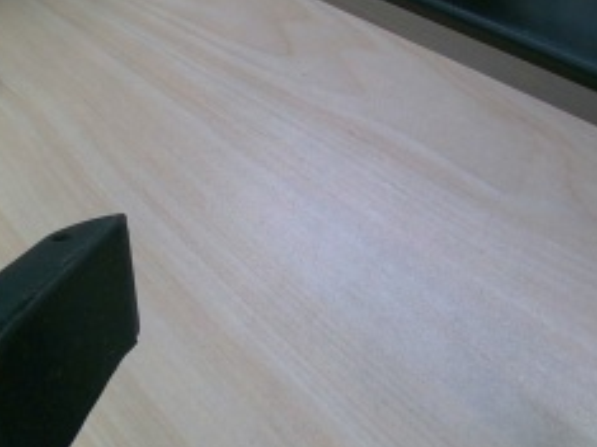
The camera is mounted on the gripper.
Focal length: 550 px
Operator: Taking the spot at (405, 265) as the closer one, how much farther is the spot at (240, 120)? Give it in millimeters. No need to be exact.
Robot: My estimate is 49mm.
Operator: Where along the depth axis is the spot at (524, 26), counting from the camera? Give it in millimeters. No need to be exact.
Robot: Roughly 197mm.
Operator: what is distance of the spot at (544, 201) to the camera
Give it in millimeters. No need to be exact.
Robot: Its depth is about 172mm.
